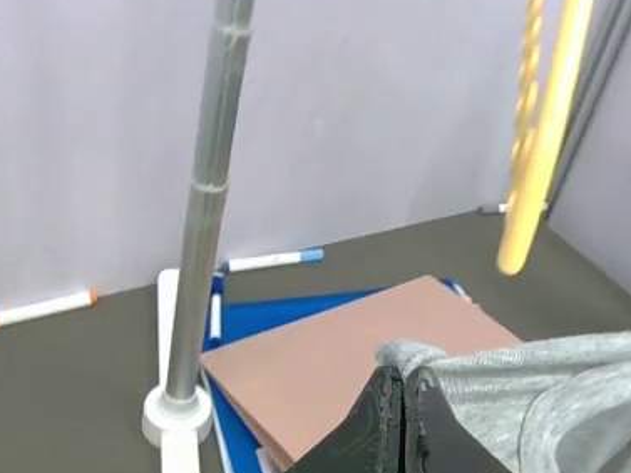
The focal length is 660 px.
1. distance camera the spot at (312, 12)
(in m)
0.645 m.
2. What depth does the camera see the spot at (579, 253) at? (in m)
0.909 m.
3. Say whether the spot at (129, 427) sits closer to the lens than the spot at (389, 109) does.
Yep.
